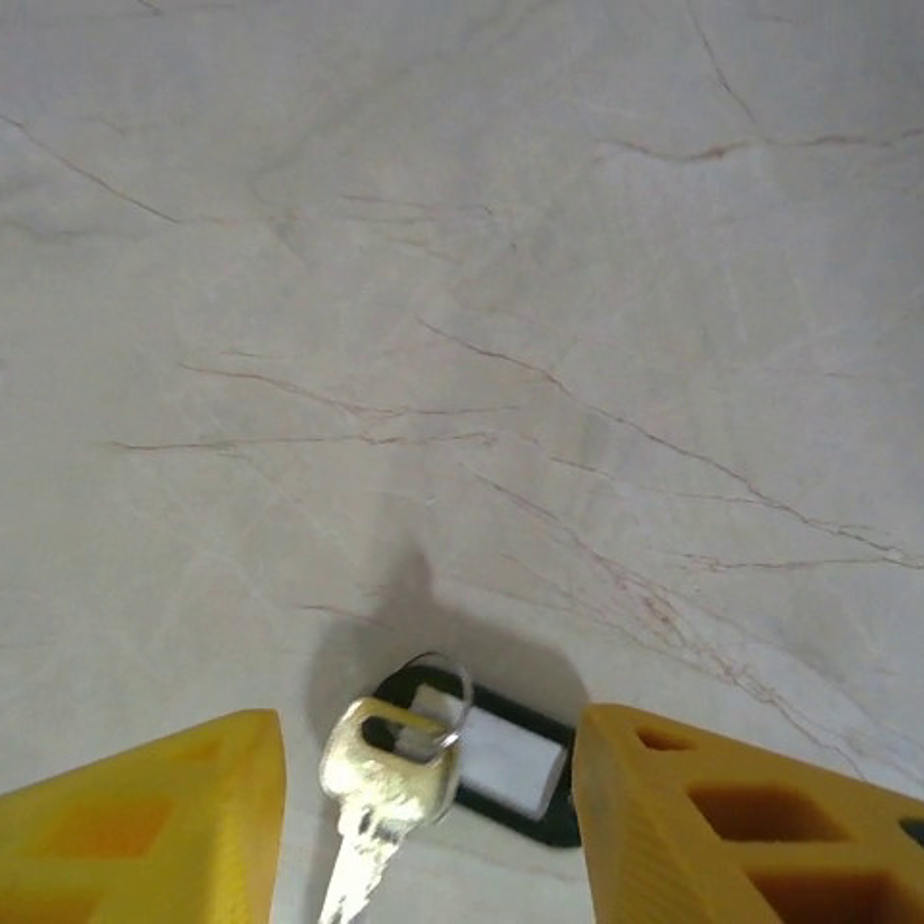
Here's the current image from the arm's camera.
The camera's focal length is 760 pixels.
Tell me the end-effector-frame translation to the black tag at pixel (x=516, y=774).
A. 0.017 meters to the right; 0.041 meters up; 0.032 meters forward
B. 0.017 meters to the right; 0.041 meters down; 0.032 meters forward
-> B
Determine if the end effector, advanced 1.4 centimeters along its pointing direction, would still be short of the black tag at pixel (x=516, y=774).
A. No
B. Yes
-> B
